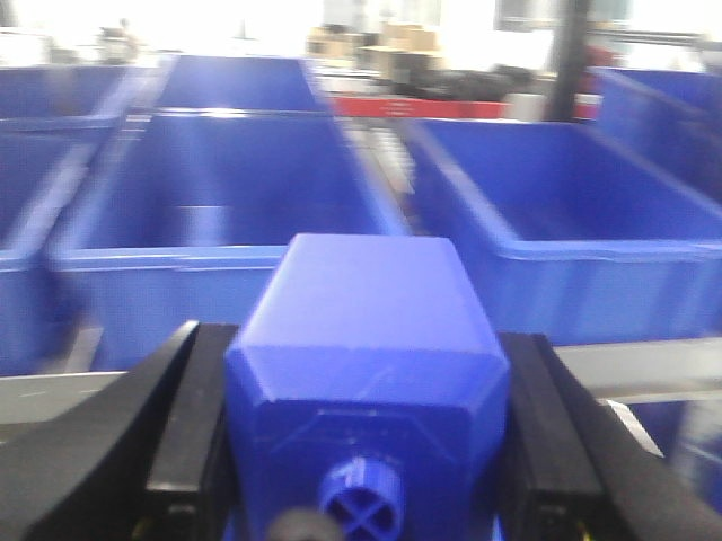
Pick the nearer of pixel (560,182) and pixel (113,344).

pixel (113,344)

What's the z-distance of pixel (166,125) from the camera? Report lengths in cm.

98.6

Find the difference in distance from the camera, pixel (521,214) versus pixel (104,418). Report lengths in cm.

101.9

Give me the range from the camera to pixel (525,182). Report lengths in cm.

110.5

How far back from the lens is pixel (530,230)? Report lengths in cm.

102.9

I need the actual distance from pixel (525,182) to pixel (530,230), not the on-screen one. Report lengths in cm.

12.5

